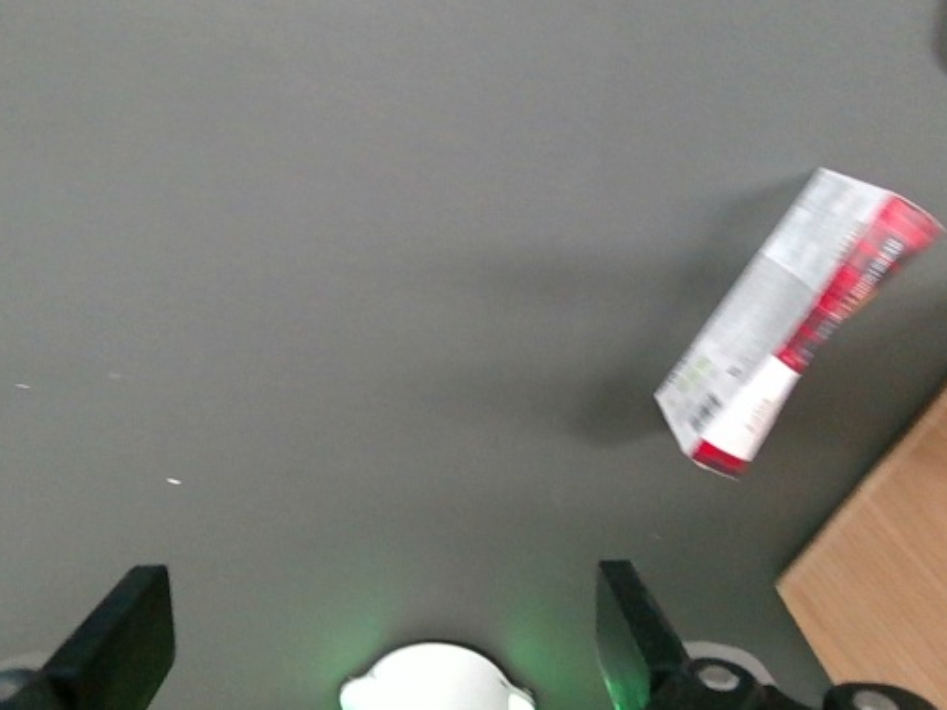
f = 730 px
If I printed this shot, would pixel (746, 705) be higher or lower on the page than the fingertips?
lower
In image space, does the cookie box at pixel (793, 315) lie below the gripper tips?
no
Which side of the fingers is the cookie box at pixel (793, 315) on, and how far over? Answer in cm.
right by 25.0
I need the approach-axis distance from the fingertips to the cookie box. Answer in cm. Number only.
31.7
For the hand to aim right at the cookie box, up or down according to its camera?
up
